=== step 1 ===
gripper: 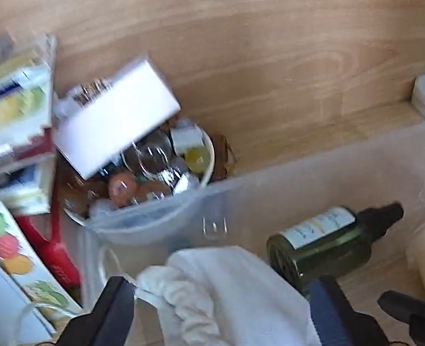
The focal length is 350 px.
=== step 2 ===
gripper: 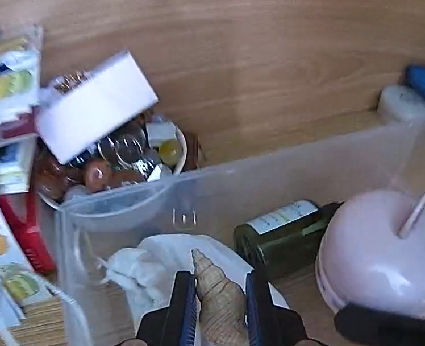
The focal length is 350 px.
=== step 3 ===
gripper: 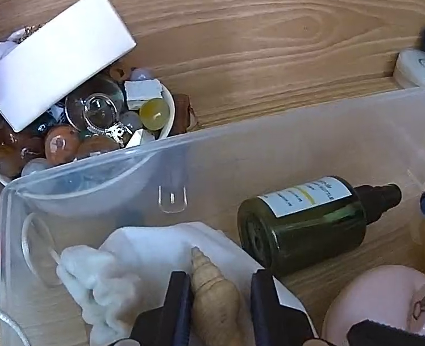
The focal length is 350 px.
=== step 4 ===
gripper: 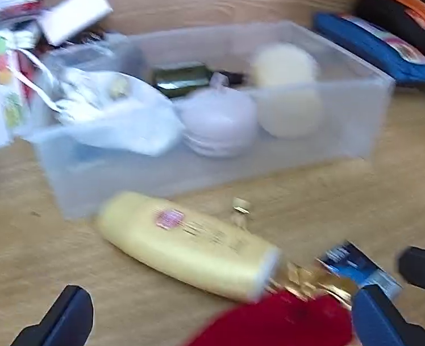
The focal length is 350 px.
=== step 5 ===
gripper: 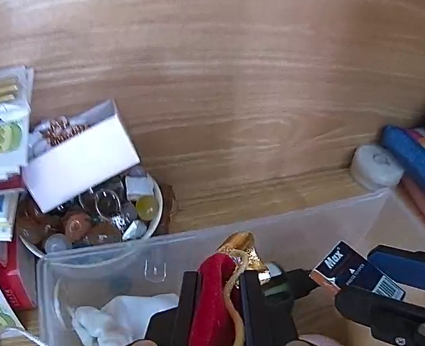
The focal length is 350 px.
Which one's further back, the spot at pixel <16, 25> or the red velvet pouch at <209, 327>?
the spot at pixel <16, 25>

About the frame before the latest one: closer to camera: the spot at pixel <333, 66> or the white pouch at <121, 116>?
the white pouch at <121, 116>

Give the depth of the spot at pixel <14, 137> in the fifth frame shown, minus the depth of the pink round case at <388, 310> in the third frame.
4.1 cm

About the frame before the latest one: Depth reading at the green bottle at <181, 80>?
31.7 cm

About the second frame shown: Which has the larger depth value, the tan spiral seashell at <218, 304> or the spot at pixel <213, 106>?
the spot at pixel <213, 106>

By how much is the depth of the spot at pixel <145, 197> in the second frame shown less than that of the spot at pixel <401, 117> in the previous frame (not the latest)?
16.3 cm

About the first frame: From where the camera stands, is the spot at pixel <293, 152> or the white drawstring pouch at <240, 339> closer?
the white drawstring pouch at <240, 339>

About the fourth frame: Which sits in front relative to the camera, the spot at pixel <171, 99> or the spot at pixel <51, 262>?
the spot at pixel <51, 262>

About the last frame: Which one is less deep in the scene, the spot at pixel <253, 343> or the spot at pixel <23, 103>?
the spot at pixel <253, 343>

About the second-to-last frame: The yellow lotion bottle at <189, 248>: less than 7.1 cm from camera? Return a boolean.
false

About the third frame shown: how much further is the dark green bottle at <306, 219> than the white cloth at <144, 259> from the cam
2.6 cm

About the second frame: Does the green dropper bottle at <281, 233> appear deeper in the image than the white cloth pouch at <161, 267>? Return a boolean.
true

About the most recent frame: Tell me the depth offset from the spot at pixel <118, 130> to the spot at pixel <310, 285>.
3.6 cm

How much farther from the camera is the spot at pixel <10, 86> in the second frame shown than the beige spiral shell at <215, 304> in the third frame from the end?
4.1 cm

